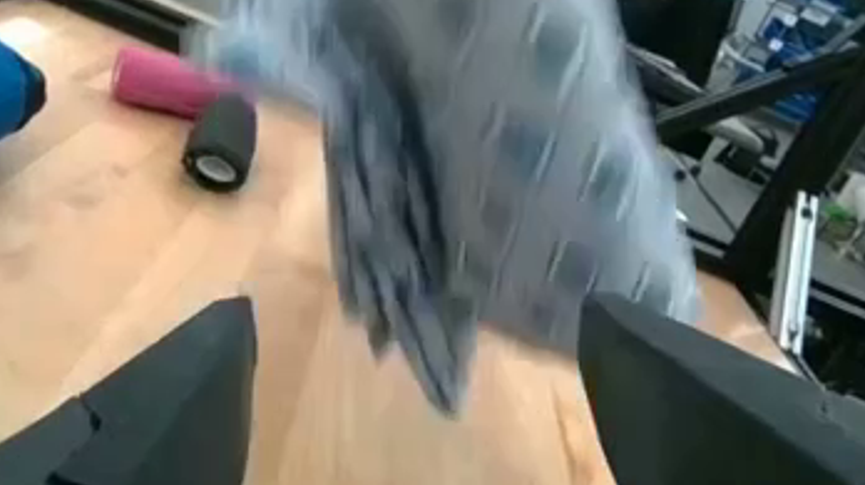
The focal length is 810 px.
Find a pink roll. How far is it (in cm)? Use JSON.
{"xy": [157, 83], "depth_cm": 60.1}
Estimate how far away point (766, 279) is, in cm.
75.3
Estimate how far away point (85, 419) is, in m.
0.07
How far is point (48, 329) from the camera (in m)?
0.35
